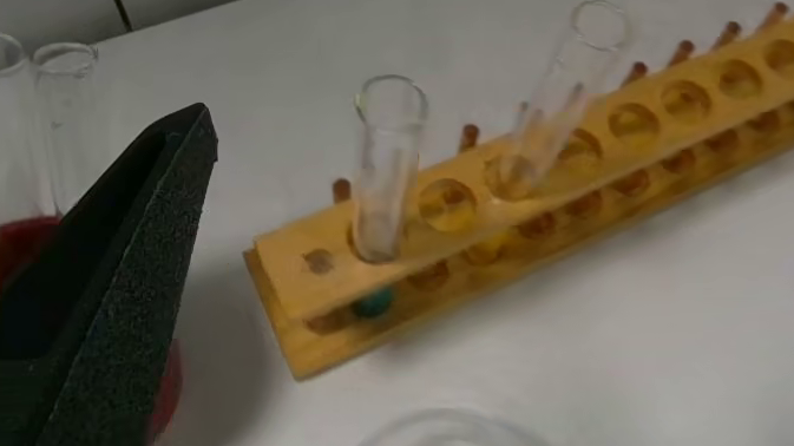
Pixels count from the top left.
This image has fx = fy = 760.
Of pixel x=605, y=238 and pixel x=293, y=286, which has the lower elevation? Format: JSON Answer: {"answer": "pixel x=605, y=238"}
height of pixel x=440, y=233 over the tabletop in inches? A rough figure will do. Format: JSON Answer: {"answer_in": 3}
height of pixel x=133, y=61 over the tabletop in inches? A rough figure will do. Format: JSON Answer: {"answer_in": 0}
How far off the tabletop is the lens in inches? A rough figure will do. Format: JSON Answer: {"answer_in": 14}
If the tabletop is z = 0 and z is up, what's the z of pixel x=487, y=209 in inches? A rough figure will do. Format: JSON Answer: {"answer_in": 3}
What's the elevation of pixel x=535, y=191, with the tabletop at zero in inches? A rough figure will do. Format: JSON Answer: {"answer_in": 4}
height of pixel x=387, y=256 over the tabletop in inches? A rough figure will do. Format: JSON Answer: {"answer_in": 4}
